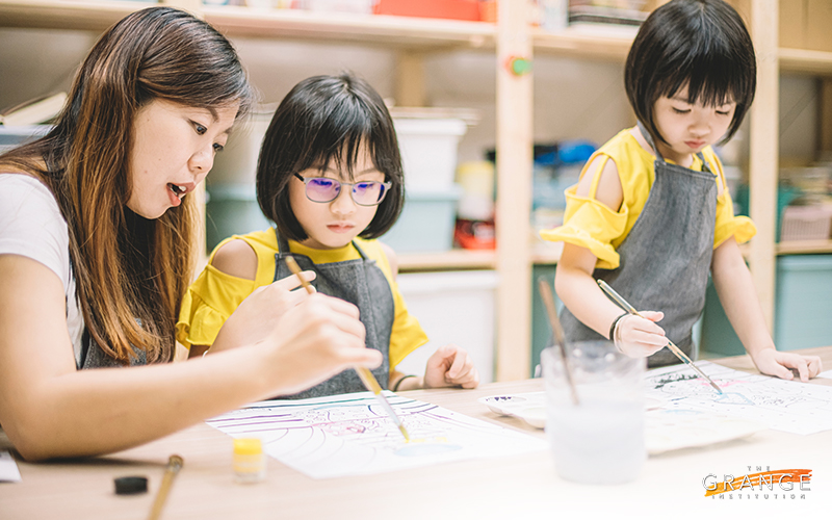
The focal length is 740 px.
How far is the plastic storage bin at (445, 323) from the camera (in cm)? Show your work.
Opposite edges: (481, 270), (481, 383)
Real size ≈ 29.7 cm
Size in the image = 383 − 270 = 113 px
Depth = focal length × real size ÷ size in the image = 740 × 29.7 ÷ 113 = 194.5 cm
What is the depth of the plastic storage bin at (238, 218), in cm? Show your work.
Opposite edges: (211, 187), (211, 251)
Real size ≈ 15.5 cm
Size in the image = 251 − 187 = 64 px
Depth = focal length × real size ÷ size in the image = 740 × 15.5 ÷ 64 = 179.2 cm
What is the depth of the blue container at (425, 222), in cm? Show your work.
Opposite edges: (380, 238), (453, 238)
Real size ≈ 19.2 cm
Size in the image = 453 − 380 = 73 px
Depth = focal length × real size ÷ size in the image = 740 × 19.2 ÷ 73 = 194.6 cm
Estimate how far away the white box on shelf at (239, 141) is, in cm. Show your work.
Opposite edges: (260, 105), (238, 185)
Real size ≈ 19.6 cm
Size in the image = √((260 − 238)² + (185 − 105)²) = 83 px
Depth = focal length × real size ÷ size in the image = 740 × 19.6 ÷ 83 = 174.7 cm
